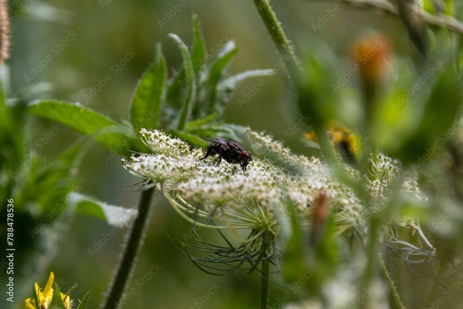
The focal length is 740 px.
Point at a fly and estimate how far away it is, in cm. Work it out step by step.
Location: (228, 152)
Endpoints: (196, 135), (252, 160)
Apparent size = √((252 − 196)² + (160 − 135)²) = 61 px
Actual size ≈ 1.3 cm
Depth = focal length × actual size / apparent size = 740 × 1.3 / 61 = 15.8 cm
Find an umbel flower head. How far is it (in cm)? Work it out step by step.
Location: (248, 192)
Endpoints: (124, 165), (365, 209)
Apparent size = √((365 − 124)² + (209 − 165)²) = 245 px
Actual size ≈ 4.8 cm
Depth = focal length × actual size / apparent size = 740 × 4.8 / 245 = 14.5 cm
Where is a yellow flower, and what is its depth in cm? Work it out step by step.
Location: (339, 137)
Endpoints: (303, 133), (356, 142)
Apparent size = √((356 − 303)² + (142 − 133)²) = 54 px
Actual size ≈ 1.2 cm
Depth = focal length × actual size / apparent size = 740 × 1.2 / 54 = 16.4 cm
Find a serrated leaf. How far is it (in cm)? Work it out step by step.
Location: (80, 119)
Endpoints: (31, 103), (125, 136)
Apparent size = √((125 − 31)² + (136 − 103)²) = 100 px
Actual size ≈ 2.1 cm
Depth = focal length × actual size / apparent size = 740 × 2.1 / 100 = 15.5 cm
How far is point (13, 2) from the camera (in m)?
0.19
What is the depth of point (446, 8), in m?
0.17
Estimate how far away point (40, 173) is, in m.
0.14
